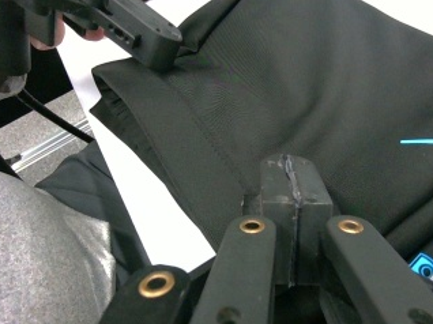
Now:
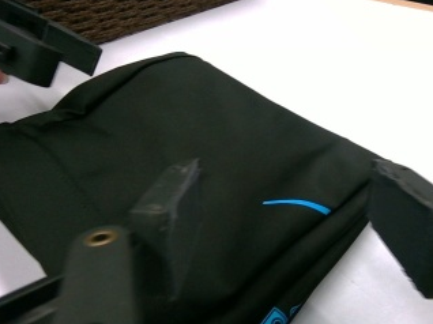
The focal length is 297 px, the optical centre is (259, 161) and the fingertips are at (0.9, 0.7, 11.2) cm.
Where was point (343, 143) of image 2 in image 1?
out of view
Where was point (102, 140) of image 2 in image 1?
[219, 75]
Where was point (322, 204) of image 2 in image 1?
out of view
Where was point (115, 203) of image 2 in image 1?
[243, 145]
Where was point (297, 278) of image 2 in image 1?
out of view
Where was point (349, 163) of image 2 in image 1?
out of view
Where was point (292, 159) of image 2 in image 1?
out of view
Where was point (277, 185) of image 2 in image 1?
[418, 122]
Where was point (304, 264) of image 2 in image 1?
out of view
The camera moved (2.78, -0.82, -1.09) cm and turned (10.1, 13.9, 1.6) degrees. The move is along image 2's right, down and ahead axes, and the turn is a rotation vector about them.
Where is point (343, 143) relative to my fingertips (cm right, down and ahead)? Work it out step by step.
Same point in image 1: out of view, so can't triangulate
Depth ~ 18.4 cm
Right of the camera = (x - centre x) * depth / focal length = (343 - 259) * 18.4 / 297 = 5.2 cm
Down from the camera = (y - centre y) * depth / focal length = (143 - 161) * 18.4 / 297 = -1.1 cm
From the fingertips = (right, down, depth) - fingertips = (5.2, -1.1, 18.4) - (0.9, 0.7, 11.2) = (4.3, -1.8, 7.2) cm
Would closing now pinch that exact spot? no
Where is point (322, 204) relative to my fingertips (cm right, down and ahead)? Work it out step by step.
Same point in image 1: out of view, so can't triangulate
Depth ~ 14.8 cm
Right of the camera = (x - centre x) * depth / focal length = (322 - 259) * 14.8 / 297 = 3.1 cm
Down from the camera = (y - centre y) * depth / focal length = (204 - 161) * 14.8 / 297 = 2.1 cm
From the fingertips = (right, down, depth) - fingertips = (3.1, 2.1, 14.8) - (0.9, 0.7, 11.2) = (2.2, 1.4, 3.6) cm
Would closing now pinch that exact spot? no
